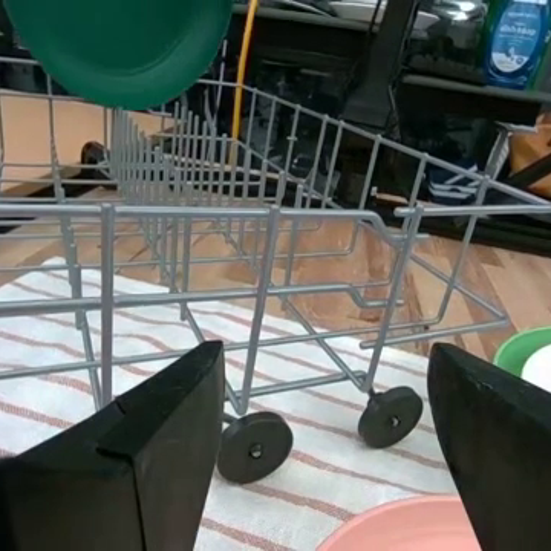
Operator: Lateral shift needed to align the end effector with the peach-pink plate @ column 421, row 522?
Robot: 56 millimeters to the right.
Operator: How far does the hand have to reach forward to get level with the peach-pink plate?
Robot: Approximately 70 millimeters.
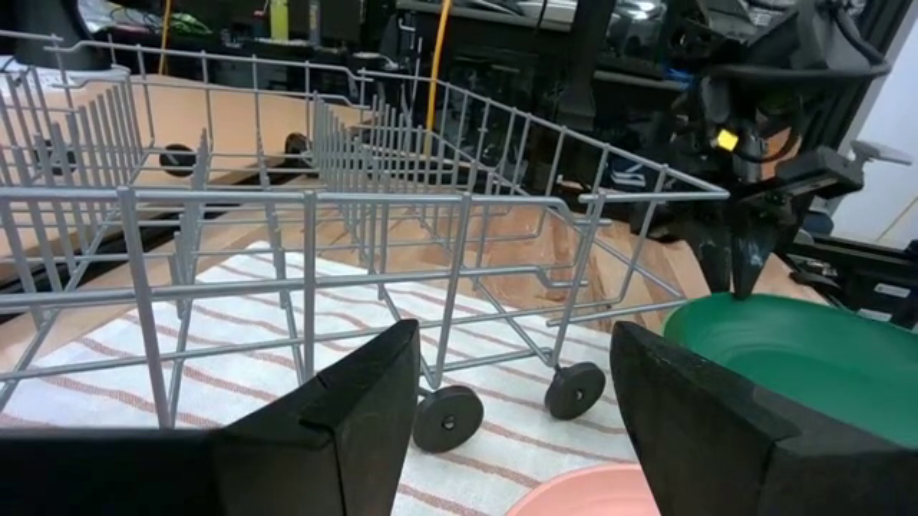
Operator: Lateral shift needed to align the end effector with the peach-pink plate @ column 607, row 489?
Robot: 57 millimeters to the right.
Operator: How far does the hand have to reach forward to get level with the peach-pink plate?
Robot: Approximately 70 millimeters.
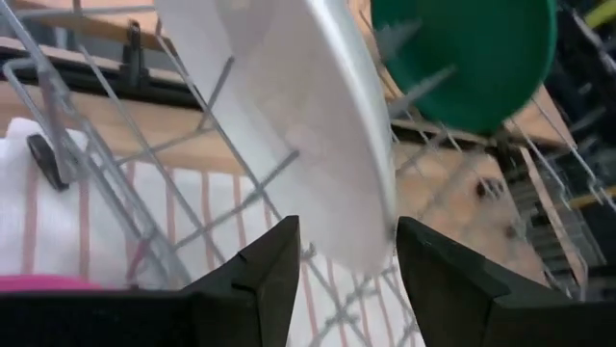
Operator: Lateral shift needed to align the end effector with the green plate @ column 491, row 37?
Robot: 180 millimeters to the right.
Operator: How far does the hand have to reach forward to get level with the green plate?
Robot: Approximately 261 millimeters.
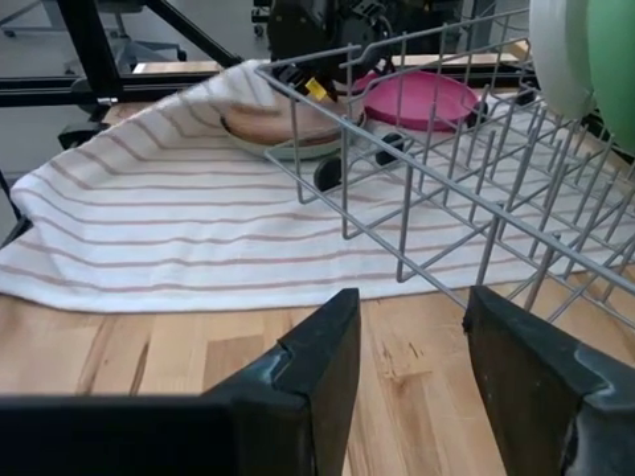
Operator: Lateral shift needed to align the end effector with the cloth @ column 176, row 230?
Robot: 219 millimeters to the left.
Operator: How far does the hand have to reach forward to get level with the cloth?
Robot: Approximately 319 millimeters.
